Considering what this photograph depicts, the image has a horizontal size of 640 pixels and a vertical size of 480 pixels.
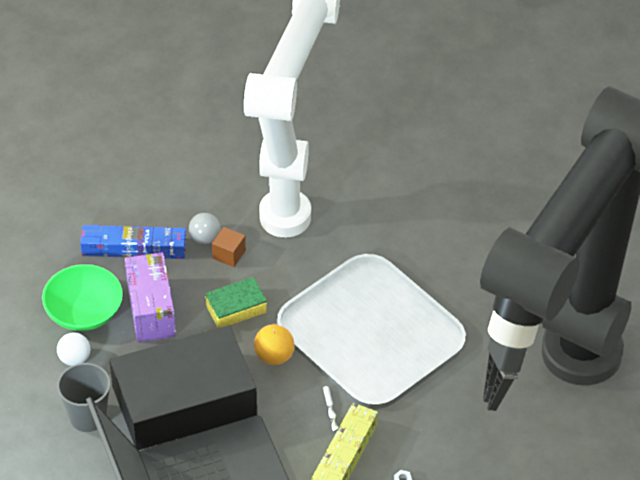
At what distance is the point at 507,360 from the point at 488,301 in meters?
0.548

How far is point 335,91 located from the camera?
4.703 m

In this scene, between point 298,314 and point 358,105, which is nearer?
point 298,314

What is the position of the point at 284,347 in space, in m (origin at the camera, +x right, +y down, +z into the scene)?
(-0.061, 0.185, 4.247)

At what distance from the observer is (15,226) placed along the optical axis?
4491 mm

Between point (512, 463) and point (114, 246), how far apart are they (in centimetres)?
82.5

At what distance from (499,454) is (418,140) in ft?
2.367

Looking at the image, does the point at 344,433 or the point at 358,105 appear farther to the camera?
the point at 358,105

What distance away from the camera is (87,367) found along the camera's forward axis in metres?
4.177

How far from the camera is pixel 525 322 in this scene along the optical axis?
3.799 m

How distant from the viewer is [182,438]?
417.6 cm

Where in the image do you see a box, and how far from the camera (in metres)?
(183, 387), 4.157 metres

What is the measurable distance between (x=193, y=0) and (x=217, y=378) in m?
0.990

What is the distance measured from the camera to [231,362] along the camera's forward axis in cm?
419.0

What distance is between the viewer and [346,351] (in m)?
4.303

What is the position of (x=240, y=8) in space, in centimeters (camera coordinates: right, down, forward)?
(-15.6, -45.4, 484.6)

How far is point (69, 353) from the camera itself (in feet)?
13.940
